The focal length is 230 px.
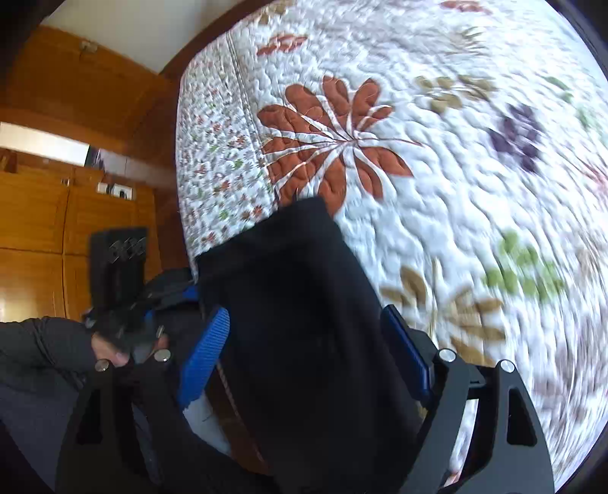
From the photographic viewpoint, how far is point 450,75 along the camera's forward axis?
152 mm

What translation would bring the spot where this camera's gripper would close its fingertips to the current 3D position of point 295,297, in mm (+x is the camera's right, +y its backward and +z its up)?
(-9, -54, -3)

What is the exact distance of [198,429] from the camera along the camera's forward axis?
1.157 feet

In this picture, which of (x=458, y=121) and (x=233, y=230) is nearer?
(x=458, y=121)

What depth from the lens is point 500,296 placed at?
0.456 ft

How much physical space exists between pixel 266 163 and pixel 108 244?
185 mm

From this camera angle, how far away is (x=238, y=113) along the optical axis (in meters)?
0.257

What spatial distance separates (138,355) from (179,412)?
0.211 m

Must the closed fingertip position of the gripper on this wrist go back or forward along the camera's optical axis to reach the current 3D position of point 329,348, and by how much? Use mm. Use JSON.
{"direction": "forward", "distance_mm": 42}

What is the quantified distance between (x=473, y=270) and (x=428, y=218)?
0.190ft

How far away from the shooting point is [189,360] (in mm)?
74

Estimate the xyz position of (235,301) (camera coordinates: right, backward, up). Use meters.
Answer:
(-0.066, -0.208, -0.049)

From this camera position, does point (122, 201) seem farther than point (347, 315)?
Yes

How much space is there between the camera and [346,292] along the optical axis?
170 mm

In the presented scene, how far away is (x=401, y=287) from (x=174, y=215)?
122.9 centimetres

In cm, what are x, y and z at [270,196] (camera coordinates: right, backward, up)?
(-3.5, -23.0, 5.3)

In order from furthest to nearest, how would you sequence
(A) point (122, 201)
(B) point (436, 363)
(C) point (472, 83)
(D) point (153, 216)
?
(D) point (153, 216), (A) point (122, 201), (C) point (472, 83), (B) point (436, 363)

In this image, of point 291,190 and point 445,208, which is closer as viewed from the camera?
point 445,208

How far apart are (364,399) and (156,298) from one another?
237 millimetres

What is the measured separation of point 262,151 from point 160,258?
118.4cm

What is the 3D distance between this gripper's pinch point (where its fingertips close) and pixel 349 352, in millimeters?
65

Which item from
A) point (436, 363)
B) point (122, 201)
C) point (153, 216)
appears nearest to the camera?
point (436, 363)

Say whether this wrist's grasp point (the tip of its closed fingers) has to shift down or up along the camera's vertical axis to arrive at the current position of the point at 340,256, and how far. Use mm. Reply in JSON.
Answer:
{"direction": "up", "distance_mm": 31}

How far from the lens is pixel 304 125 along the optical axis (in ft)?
0.702

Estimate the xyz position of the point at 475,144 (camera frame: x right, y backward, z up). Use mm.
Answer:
(148, -148, 91)

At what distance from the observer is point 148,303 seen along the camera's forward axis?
8.42 inches

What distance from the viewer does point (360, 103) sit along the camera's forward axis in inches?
7.46
